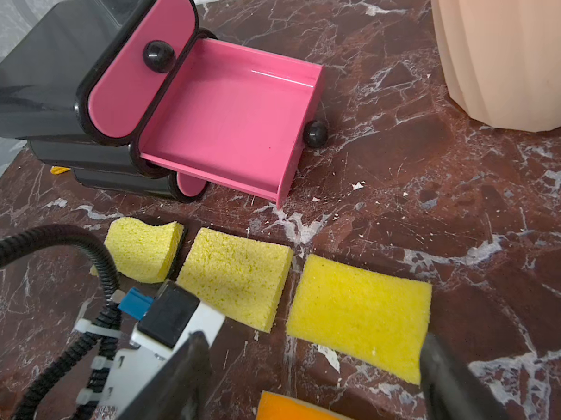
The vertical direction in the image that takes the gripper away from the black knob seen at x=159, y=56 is down.
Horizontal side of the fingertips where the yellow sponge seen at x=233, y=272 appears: left
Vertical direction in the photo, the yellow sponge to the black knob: up.
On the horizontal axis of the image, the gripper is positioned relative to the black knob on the right.
